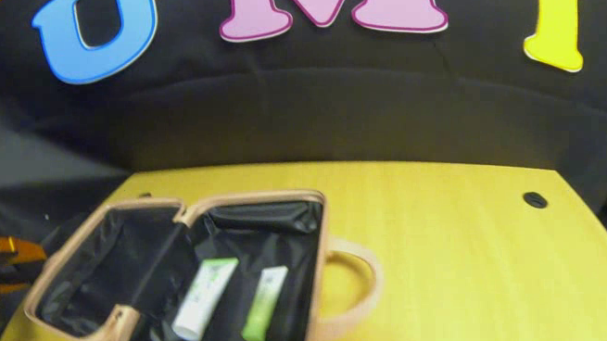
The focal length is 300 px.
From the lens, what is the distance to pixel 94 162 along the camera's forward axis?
23.89 inches

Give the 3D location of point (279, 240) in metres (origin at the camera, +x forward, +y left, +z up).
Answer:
(0.431, 0.037, -0.118)

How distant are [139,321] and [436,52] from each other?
2.048ft

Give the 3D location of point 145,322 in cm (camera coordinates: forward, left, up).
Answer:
(28.7, 20.6, -20.1)

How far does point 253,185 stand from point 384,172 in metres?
0.265

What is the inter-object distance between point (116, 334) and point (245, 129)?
45.1cm

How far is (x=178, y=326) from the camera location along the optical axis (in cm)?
29.0

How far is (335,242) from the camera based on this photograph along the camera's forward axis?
1.250 ft

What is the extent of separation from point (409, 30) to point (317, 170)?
0.367 meters

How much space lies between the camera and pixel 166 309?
32.8 centimetres

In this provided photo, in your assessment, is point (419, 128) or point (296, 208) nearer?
point (296, 208)

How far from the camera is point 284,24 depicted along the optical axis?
41.9 centimetres

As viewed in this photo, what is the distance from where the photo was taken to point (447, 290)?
31.7 centimetres

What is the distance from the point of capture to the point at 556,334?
21.0 cm

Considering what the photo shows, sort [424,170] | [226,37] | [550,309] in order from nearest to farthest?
[550,309] → [226,37] → [424,170]

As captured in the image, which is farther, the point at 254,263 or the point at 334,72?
the point at 334,72

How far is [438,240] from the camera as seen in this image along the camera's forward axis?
0.403m

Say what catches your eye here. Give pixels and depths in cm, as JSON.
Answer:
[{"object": "white tube", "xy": [203, 298], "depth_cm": 33.2}, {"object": "suitcase", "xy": [114, 339], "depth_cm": 23.5}, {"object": "green tube", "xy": [264, 304], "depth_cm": 32.5}]
